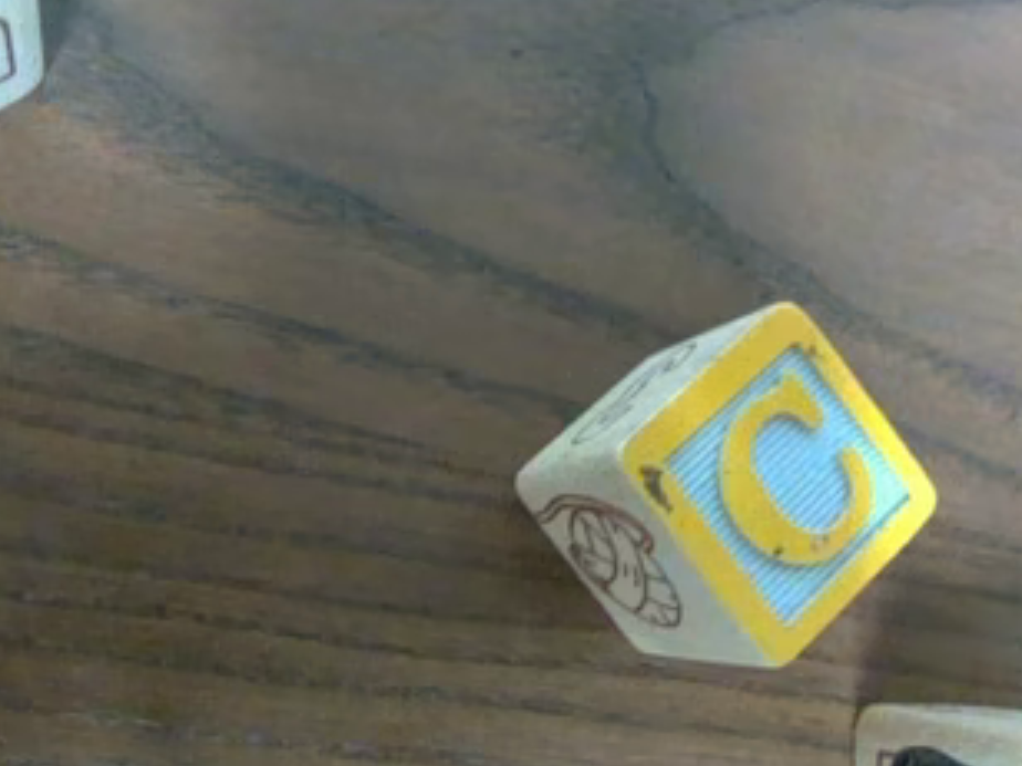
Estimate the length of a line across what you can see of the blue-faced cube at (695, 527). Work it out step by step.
True size ≈ 4.0 cm
Edges: (601, 599), (868, 397)
Size in pixels = √((868 - 601)² + (599 - 397)²) = 335 px
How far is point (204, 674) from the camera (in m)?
0.127
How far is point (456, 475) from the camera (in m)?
0.139
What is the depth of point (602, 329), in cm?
14.7
